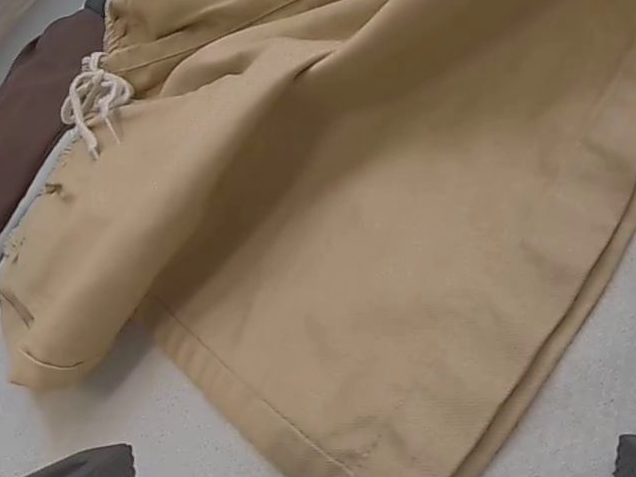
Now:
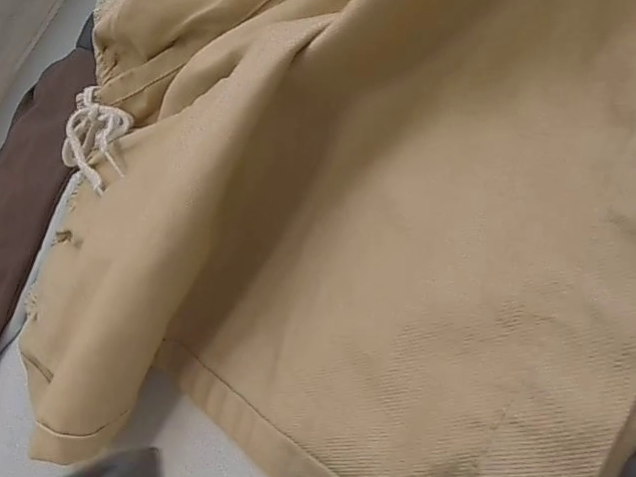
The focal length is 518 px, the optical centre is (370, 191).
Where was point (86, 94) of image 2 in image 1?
[93, 59]
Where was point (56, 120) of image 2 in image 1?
[57, 76]
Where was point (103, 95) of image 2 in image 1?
[109, 62]
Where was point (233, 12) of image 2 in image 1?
[245, 12]
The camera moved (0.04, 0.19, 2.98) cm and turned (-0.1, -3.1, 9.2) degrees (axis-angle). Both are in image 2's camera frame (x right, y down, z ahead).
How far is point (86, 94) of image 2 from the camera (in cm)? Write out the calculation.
In image 1: (93, 59)
Lens distortion: too large to triangulate
Depth ≈ 35.2 cm
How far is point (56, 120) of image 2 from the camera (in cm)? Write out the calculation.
In image 1: (57, 76)
Lens distortion: too large to triangulate
Depth ≈ 45.0 cm
